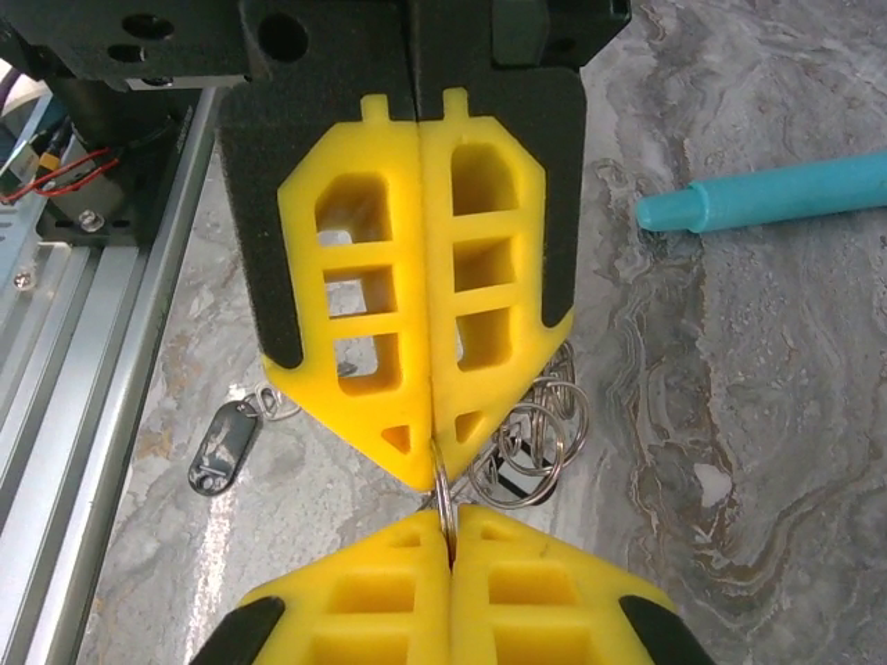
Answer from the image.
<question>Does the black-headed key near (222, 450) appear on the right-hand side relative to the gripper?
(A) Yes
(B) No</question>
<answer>B</answer>
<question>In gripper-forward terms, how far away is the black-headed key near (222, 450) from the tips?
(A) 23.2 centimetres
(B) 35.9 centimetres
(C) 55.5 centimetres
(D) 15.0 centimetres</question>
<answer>D</answer>
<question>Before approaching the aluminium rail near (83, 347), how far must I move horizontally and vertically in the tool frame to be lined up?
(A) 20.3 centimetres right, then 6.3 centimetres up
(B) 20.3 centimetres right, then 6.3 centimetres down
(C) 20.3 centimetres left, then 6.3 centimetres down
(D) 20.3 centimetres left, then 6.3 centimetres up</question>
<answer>C</answer>
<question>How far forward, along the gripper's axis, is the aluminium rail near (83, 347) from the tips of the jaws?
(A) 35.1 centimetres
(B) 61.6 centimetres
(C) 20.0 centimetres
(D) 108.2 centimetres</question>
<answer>C</answer>
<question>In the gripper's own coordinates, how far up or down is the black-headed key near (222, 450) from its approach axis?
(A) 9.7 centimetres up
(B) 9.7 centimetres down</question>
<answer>B</answer>
